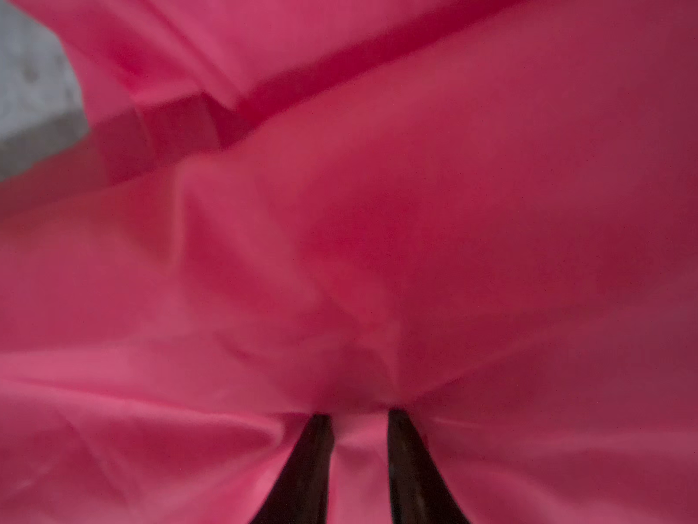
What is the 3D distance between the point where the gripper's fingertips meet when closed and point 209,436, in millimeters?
50

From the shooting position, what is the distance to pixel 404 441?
7.8 cm

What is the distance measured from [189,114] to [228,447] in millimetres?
92

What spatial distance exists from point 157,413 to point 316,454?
0.057 m

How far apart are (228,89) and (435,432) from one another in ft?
0.329

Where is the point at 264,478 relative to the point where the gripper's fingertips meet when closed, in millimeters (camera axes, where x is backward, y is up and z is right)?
(-5, -18, -33)

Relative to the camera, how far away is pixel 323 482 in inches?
3.17

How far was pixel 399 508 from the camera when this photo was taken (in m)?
0.070

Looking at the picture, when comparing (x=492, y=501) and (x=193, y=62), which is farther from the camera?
(x=492, y=501)

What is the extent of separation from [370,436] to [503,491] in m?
0.044

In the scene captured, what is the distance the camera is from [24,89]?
7.4 centimetres

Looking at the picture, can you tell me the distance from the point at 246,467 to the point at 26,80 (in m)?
0.116

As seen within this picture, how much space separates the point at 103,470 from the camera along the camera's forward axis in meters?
0.099

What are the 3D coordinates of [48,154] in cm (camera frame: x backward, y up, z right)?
(-7.8, 2.6, -7.7)

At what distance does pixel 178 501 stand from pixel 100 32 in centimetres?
12.9

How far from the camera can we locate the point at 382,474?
9.6 centimetres

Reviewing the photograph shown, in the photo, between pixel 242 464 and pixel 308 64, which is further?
pixel 242 464

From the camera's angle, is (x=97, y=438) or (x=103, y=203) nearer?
(x=103, y=203)

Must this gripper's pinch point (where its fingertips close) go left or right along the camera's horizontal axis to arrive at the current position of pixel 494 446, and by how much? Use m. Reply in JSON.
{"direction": "right", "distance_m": 0.039}

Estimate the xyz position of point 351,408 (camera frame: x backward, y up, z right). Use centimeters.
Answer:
(-9.0, -4.2, 0.1)

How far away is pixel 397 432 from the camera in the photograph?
8.2cm

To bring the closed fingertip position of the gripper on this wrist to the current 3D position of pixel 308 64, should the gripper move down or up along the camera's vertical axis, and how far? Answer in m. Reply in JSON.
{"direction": "up", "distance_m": 0.087}

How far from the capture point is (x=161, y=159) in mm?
73

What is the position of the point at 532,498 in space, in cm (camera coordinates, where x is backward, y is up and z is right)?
(-9.0, -6.9, 5.8)

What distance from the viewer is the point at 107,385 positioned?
90mm
